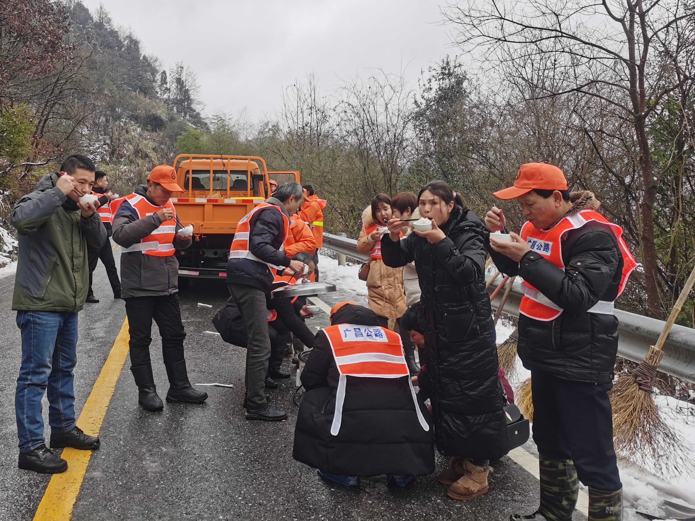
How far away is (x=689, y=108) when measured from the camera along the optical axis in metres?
5.00

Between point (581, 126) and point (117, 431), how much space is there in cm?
597

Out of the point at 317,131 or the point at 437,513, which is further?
the point at 317,131

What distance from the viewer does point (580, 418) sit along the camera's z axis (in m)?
2.44

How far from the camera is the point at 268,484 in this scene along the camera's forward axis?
3.10 metres

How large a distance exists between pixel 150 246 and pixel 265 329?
1.16 meters

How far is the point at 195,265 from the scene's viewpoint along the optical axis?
9.10 m

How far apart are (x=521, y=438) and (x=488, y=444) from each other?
51cm

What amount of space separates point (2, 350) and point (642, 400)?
6.00 m

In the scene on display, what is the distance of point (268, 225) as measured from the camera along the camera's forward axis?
420 centimetres

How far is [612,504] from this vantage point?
2.42 meters

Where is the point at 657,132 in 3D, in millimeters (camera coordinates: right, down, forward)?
(3032, -1260, 5299)

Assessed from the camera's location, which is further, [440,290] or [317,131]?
[317,131]

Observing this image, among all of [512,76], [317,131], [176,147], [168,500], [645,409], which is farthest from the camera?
[176,147]

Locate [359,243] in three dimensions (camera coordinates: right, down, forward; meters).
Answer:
(0.12, -0.17, 5.29)

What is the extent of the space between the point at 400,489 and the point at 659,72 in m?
4.67

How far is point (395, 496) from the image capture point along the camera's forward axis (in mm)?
2984

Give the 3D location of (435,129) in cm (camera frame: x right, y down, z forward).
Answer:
(195, -290, 1191)

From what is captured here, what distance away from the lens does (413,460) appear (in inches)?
114

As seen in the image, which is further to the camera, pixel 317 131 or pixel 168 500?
pixel 317 131

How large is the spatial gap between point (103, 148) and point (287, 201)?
199 feet

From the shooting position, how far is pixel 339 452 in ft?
9.44

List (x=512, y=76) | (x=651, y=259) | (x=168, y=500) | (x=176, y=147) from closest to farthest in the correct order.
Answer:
(x=168, y=500) → (x=651, y=259) → (x=512, y=76) → (x=176, y=147)
